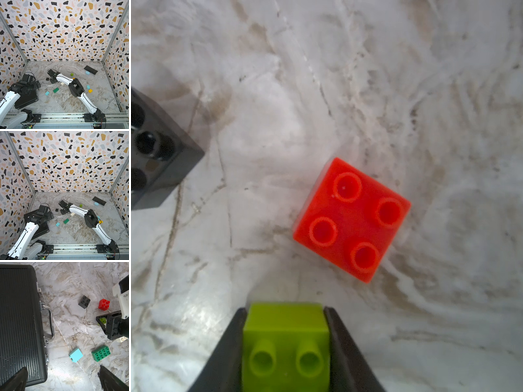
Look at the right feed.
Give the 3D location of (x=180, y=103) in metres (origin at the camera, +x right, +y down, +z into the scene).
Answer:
(-0.064, -0.038, 0.086)

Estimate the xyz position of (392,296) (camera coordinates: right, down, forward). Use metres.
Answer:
(0.028, 0.041, 0.105)

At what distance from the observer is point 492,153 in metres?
0.111

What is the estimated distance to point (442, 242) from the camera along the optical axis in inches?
4.25

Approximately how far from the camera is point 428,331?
0.108 meters

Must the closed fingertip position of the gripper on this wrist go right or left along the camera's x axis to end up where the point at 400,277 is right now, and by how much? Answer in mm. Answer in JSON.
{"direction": "right", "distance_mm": 49}

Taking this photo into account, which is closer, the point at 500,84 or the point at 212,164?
the point at 212,164

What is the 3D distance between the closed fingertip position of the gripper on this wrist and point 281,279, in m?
0.016

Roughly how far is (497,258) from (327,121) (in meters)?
0.093

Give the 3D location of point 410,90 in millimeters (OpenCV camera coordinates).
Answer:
(35, -43, 104)

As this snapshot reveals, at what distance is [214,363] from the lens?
0.061 meters

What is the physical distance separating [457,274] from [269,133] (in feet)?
0.331

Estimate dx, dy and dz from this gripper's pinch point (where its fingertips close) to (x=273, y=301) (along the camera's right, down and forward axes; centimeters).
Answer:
(-0.7, -0.6, 0.1)

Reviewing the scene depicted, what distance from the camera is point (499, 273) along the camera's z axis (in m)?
0.113

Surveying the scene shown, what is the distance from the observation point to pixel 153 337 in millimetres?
86

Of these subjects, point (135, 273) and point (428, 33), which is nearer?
point (135, 273)

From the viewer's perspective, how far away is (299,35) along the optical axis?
3.74 inches

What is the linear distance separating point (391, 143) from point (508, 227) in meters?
0.062

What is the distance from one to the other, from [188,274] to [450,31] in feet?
0.498

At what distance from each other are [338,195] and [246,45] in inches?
2.91

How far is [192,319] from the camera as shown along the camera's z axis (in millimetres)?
89

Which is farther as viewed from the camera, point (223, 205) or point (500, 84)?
point (500, 84)

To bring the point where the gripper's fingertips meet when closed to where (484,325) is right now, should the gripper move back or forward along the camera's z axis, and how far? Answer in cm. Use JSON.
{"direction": "forward", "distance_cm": 1.8}

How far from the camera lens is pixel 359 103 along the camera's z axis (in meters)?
0.100

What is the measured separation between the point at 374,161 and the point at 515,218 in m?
0.066
